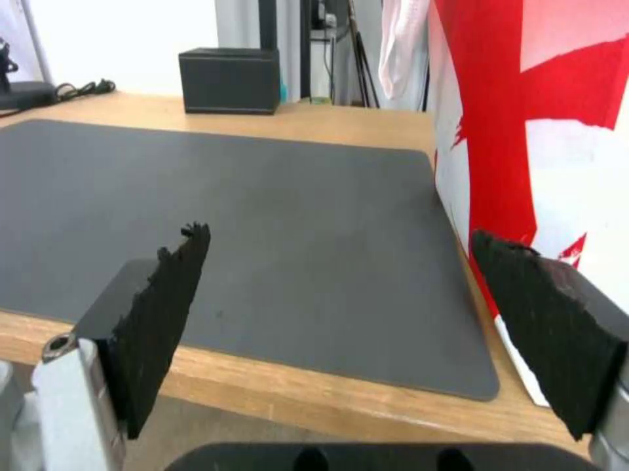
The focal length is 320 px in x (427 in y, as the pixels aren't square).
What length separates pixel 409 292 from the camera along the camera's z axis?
294mm

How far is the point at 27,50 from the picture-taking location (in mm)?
866

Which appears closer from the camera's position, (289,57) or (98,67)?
(98,67)

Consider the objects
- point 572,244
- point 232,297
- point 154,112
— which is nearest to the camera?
point 572,244

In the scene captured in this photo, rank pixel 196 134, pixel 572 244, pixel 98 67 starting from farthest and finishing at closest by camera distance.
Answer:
pixel 98 67
pixel 196 134
pixel 572 244

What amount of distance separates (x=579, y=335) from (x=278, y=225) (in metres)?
0.312

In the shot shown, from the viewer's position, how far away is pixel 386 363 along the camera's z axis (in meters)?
0.237

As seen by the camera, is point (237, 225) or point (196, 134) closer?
point (237, 225)

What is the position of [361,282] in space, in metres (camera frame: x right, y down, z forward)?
(0.044, 0.033, 0.302)

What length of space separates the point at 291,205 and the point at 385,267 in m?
0.142

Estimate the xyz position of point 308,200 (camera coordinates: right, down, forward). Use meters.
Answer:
(-0.008, -0.035, 0.415)

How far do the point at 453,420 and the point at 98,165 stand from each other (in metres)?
0.528

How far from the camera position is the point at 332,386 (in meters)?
0.223

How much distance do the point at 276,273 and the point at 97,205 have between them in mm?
254

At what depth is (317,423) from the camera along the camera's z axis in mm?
218

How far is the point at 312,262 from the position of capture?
32.1cm

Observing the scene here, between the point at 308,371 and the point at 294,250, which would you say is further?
the point at 294,250

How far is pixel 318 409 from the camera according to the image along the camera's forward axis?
0.217 m

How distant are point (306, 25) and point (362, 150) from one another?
103.6cm

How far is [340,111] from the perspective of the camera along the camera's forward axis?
0.756 meters

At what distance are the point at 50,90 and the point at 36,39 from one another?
252mm

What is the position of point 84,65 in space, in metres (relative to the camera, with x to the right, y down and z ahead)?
(-0.650, -0.364, 0.895)

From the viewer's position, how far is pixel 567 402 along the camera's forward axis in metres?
0.085
